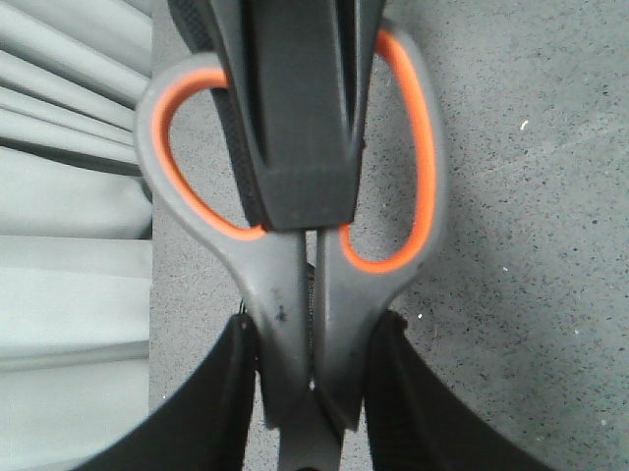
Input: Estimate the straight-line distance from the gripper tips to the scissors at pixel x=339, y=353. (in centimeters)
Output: 1.2 centimeters
